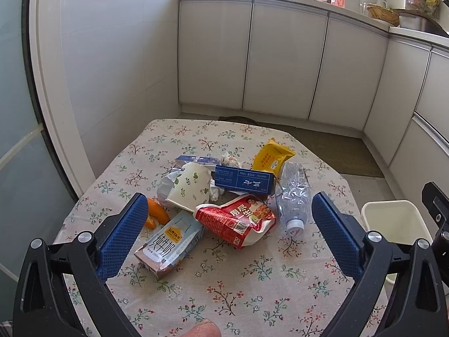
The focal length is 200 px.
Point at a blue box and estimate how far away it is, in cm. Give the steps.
Location: (244, 180)
Opposite edges: (242, 192), (246, 168)
Apparent size = √((246 − 242)² + (192 − 168)²) = 24 px
True size ≈ 4.4 cm
Distance = focal length × true size / apparent size = 200 × 4.4 / 24 = 36.7 cm
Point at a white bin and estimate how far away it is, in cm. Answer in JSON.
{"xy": [394, 220], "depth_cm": 39.8}
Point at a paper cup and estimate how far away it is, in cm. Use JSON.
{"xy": [188, 184], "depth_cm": 32.5}
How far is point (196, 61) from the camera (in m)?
1.071
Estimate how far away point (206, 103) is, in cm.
121.2
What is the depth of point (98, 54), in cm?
47.6
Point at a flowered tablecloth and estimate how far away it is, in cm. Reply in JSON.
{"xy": [231, 295], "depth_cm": 23.3}
